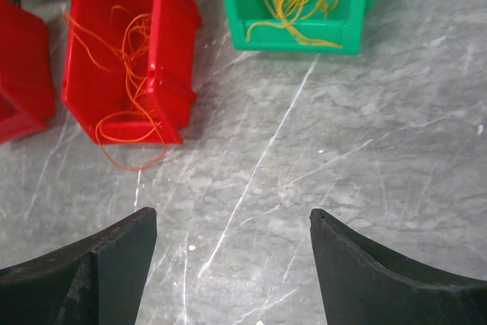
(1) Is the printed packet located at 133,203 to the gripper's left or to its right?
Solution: No printed packet in view, so I can't say.
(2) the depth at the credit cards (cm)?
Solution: I can't see the credit cards here.
